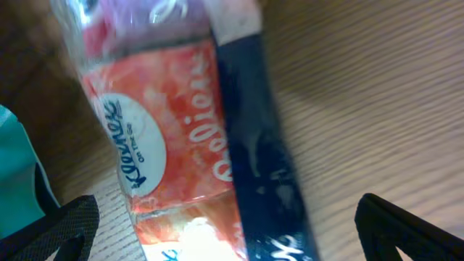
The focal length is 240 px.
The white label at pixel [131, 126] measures 0.015 m across.
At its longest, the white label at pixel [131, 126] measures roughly 0.033 m.
